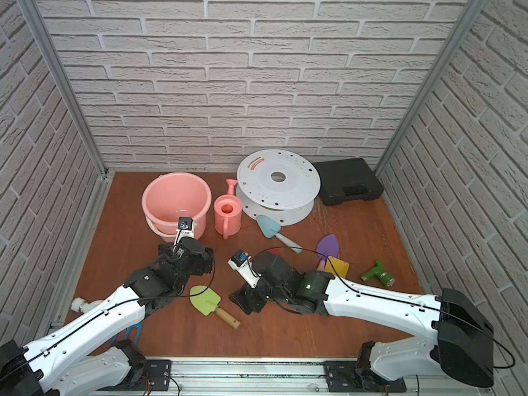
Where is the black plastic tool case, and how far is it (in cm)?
(342, 180), 108.1 cm
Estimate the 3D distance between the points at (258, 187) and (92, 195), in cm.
68.2
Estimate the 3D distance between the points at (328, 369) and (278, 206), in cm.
49.0
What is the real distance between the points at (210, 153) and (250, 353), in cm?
74.2
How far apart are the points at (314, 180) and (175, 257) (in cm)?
68.2
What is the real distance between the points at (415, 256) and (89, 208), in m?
1.24
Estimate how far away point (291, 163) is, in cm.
112.9
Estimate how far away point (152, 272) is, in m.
0.58
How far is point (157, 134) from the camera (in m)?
1.12
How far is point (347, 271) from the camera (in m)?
0.93
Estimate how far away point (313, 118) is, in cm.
106.7
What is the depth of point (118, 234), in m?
1.04
